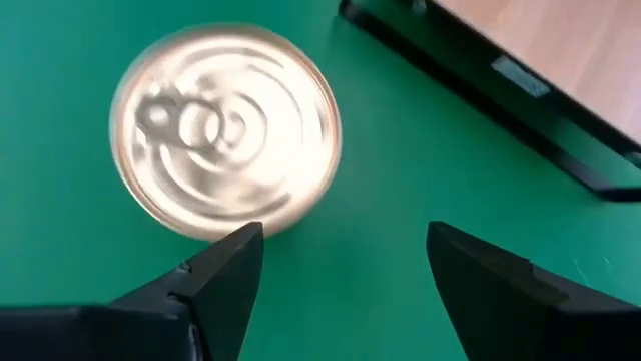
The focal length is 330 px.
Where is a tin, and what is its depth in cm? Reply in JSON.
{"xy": [225, 131], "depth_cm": 13.5}
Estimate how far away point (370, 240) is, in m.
0.181
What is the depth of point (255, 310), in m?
0.170
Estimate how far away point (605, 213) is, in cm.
20.2
